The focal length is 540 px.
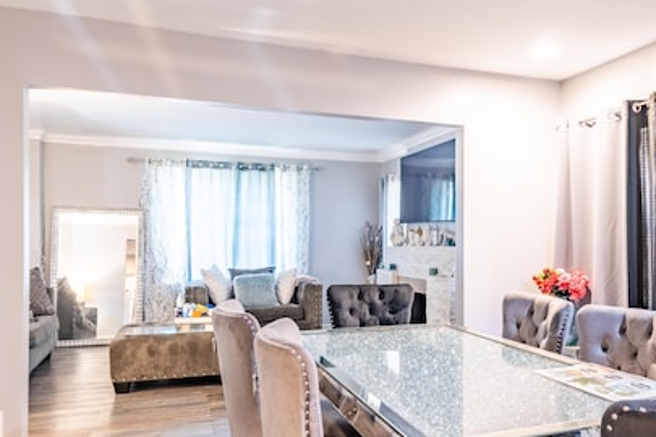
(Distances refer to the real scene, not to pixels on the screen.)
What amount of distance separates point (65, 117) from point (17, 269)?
313 cm

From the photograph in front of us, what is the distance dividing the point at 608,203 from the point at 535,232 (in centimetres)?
65

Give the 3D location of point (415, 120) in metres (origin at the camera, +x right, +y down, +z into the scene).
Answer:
(0.62, -0.68, 3.75)

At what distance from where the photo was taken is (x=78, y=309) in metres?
6.40

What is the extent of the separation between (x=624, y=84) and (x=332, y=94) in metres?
1.93

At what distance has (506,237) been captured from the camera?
3.87m

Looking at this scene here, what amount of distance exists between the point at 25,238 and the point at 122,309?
3.56 m

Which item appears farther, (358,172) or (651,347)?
(358,172)

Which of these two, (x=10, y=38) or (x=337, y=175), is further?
(x=337, y=175)

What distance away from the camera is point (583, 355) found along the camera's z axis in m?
2.20

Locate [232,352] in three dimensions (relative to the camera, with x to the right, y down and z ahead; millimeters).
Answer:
(-342, 492, 2010)

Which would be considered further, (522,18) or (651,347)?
(522,18)

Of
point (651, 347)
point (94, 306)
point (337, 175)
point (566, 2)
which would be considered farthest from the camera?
point (337, 175)

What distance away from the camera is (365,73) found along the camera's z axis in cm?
367

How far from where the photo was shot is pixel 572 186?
12.3ft

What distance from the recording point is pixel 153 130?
643 cm

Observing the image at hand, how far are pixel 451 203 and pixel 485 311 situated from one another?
1.76 metres

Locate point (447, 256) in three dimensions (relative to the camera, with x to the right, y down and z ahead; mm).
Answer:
(1254, 397, 5462)

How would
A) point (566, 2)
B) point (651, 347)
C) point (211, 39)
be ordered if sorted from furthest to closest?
point (211, 39) → point (566, 2) → point (651, 347)

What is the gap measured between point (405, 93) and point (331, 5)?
981mm

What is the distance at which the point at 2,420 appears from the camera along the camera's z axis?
3.09 meters

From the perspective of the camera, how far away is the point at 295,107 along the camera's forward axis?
355cm

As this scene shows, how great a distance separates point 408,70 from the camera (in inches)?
148
